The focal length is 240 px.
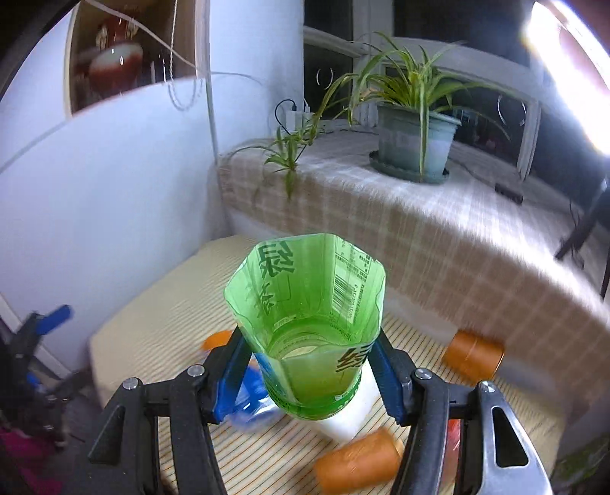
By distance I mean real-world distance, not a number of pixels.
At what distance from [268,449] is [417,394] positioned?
0.246 metres

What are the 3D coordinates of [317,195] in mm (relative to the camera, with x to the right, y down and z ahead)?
(14, -102, 347)

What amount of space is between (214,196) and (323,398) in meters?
0.534

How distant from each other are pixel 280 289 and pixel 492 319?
29.6cm

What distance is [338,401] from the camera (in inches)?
4.22

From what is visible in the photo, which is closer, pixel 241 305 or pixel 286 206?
pixel 241 305

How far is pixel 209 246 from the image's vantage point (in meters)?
0.522

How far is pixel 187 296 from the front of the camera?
400mm

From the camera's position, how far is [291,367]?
74 millimetres

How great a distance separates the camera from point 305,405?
10.3 centimetres

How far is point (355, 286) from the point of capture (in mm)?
111

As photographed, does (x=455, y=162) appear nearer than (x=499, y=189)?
No

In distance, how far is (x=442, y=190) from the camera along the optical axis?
0.304 metres

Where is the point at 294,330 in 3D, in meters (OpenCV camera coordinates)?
(-0.008, 0.040, 0.133)

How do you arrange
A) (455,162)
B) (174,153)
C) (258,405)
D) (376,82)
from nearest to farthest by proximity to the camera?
1. (258,405)
2. (376,82)
3. (174,153)
4. (455,162)

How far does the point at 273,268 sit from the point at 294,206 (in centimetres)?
29.5

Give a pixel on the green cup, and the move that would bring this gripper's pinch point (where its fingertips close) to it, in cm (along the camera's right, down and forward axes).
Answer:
(305, 324), offset (-0.2, 0.0, 0.4)

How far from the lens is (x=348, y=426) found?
192 millimetres
